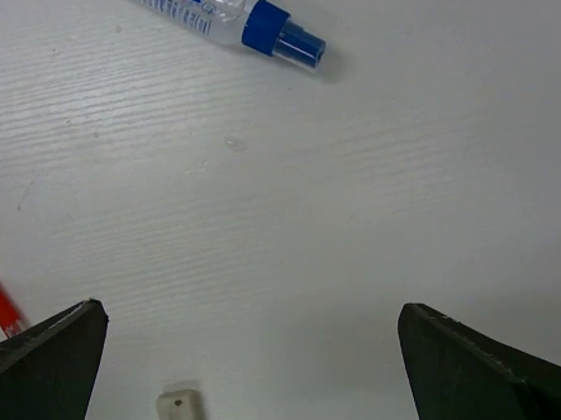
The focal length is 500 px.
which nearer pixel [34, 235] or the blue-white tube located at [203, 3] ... the blue-white tube located at [203, 3]
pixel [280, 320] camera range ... 26.9 cm
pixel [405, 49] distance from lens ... 25.7 cm
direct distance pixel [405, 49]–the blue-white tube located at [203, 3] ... 10.2 cm
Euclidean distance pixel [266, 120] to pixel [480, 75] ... 10.8 cm
